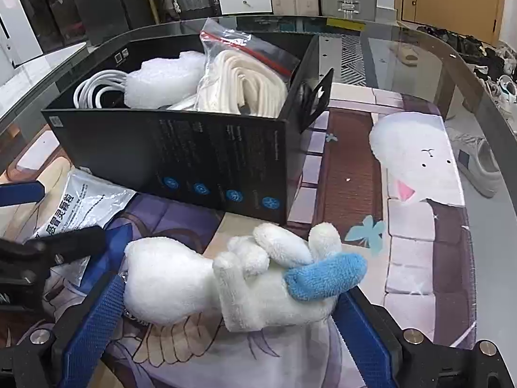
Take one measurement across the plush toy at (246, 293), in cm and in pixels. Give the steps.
True span ≈ 3.5 cm
Endpoints: (239, 237), (251, 331)
Span in the image = √((251 - 239)² + (331 - 237)²) = 95 px
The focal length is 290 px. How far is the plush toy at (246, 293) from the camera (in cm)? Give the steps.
Depth = focal length × true span / span in the image = 290 × 3.5 / 95 = 10.7 cm
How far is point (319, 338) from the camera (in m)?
0.127
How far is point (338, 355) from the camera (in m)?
0.119
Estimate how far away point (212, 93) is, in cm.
15.4
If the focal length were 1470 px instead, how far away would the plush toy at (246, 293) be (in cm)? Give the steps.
Depth = focal length × true span / span in the image = 1470 × 3.5 / 95 = 54.2 cm
